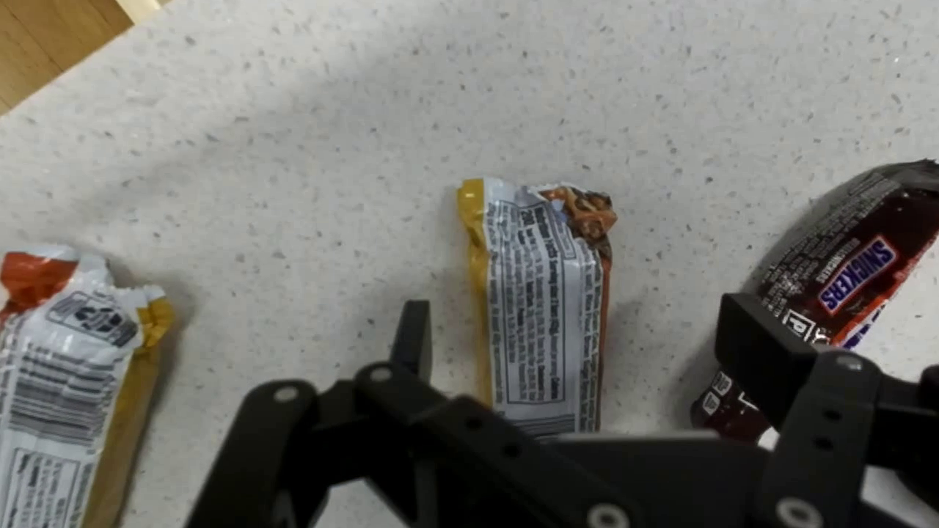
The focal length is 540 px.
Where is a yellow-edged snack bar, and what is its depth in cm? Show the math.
Location: (546, 308)
Endpoints: (476, 303), (607, 314)
Apparent size = sqrt((607 - 476)**2 + (314 - 303)**2) = 131 px
Actual size ~ 4.2 cm
Depth = focal length * actual size / apparent size = 540 * 4.2 / 131 = 17.3 cm
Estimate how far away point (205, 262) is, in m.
0.17
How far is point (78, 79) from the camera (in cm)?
14.9
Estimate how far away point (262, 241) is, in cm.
17.3
